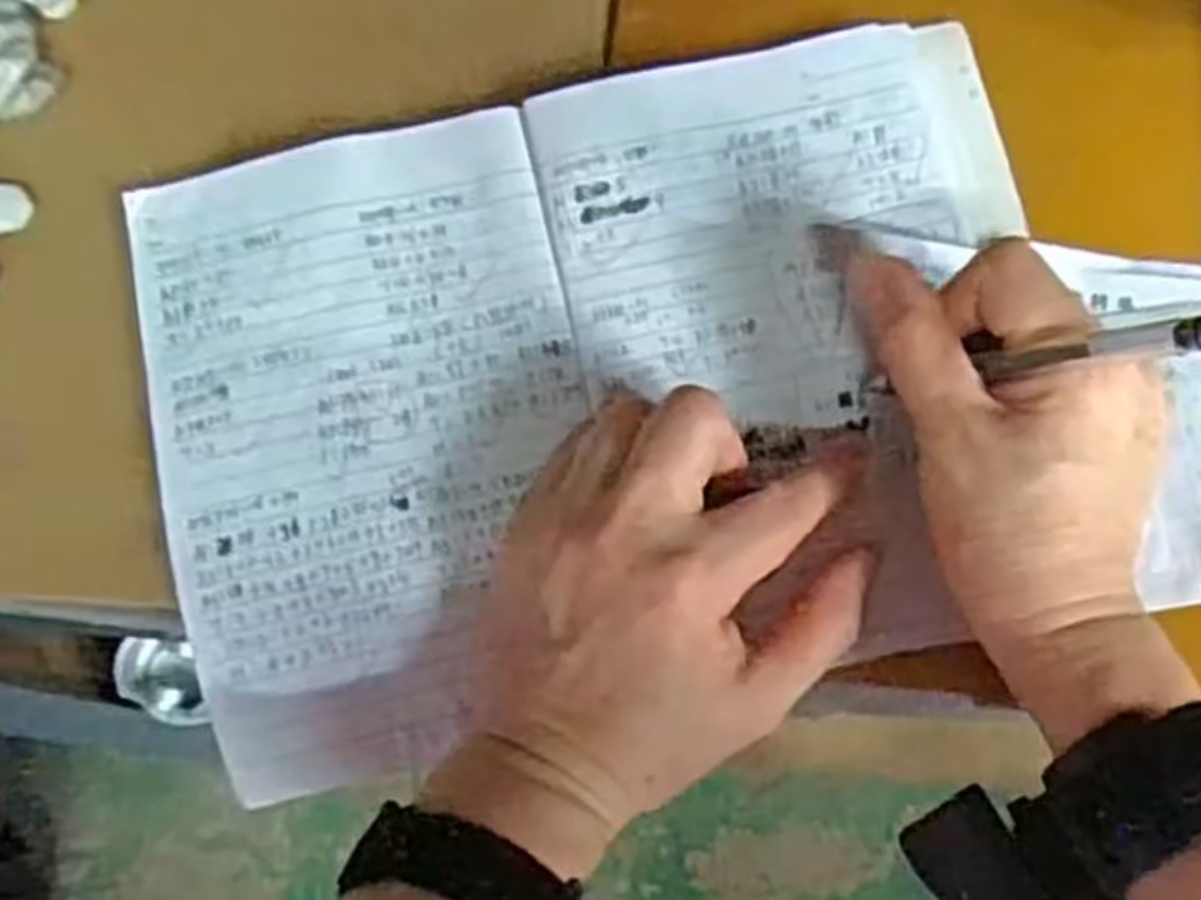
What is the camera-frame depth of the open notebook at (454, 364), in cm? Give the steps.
Edges: (151, 427), (1023, 228)
Real size parallel to the image plane ≈ 29.7 cm
Size in the image = sqrt((1023 - 151)^2 + (427 - 228)^2) = 894 px
Focal length ≈ 1220 px
Distance = focal length * real size / size in the image = 1220 * 29.7 / 894 = 40.5 cm
